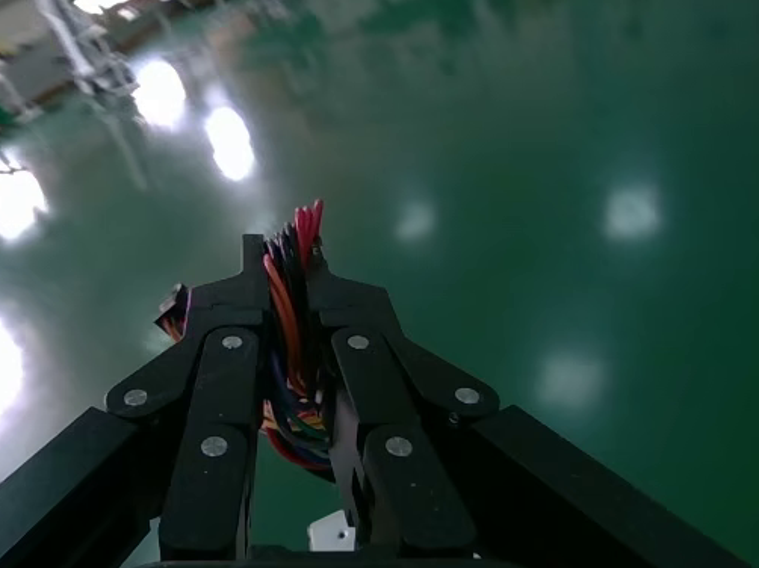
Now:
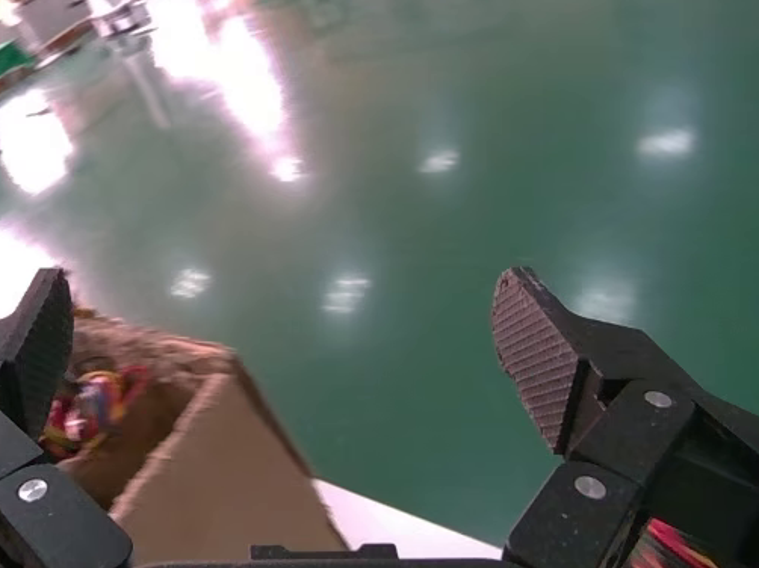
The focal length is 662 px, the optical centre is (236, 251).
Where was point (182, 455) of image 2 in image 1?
out of view
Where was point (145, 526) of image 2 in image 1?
out of view
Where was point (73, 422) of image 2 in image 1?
out of view
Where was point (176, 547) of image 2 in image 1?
out of view
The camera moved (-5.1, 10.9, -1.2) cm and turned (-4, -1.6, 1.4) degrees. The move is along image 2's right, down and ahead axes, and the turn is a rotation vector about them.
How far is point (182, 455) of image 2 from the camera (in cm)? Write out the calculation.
Same point in image 1: out of view, so can't triangulate
Depth by eye: about 33.4 cm
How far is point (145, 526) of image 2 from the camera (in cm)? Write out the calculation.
Same point in image 1: out of view, so can't triangulate
Depth by eye: about 31.5 cm
